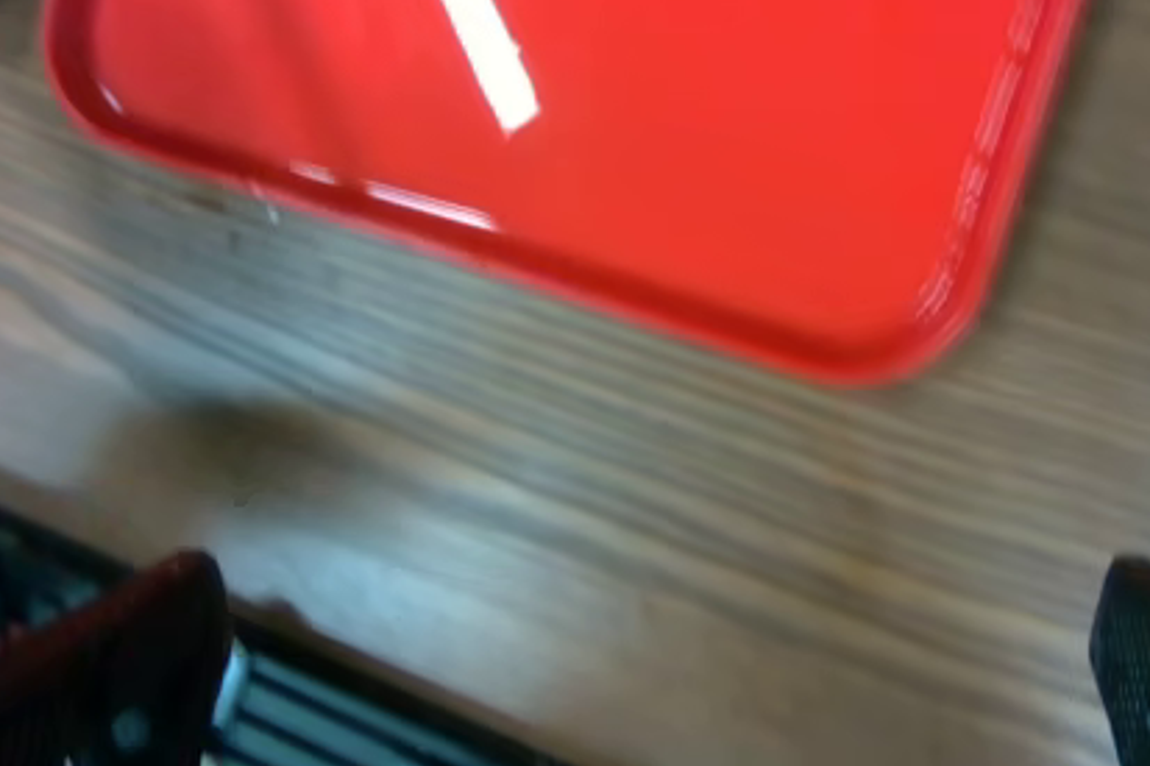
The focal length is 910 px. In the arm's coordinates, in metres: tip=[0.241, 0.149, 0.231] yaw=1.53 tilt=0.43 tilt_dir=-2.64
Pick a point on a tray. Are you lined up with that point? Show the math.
Tray: at (616, 26)
Spot straight below the gripper: (818, 320)
Gap right in the picture ≈ -0.076 m
Gap up in the picture ≈ 0.109 m
Picture right, in the arm's axes = (cos(yaw), sin(yaw)) = (cos(1.53), sin(1.53)) = (0.041, 0.999)
Picture up, in the arm's axes = (-sin(yaw), cos(yaw)) = (-0.999, 0.041)
Move = gap right × picture right + gap up × picture up = -0.076 × (0.041, 0.999) + 0.109 × (-0.999, 0.041) = (-0.112, -0.071) m
Goal = tip + move = (0.241, 0.149) + (-0.112, -0.071) = (0.129, 0.078) m
Length of the move = √((-0.112)² + (-0.071)²) = 0.133 m
Lined up (within 0.02 m)? 0.133 ≥ 0.02, so no
